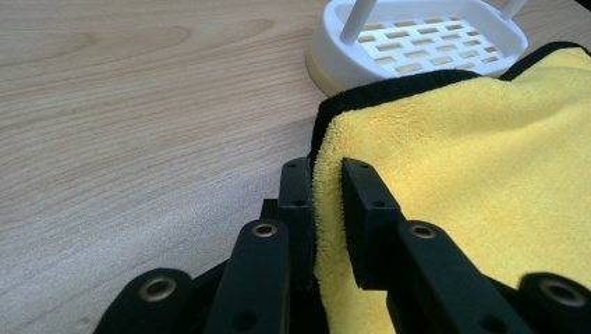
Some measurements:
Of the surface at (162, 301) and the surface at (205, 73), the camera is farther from the surface at (205, 73).
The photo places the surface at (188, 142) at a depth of 12 cm.
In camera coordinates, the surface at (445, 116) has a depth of 14 cm.
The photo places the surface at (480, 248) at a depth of 11 cm.
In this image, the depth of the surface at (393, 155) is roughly 12 cm.
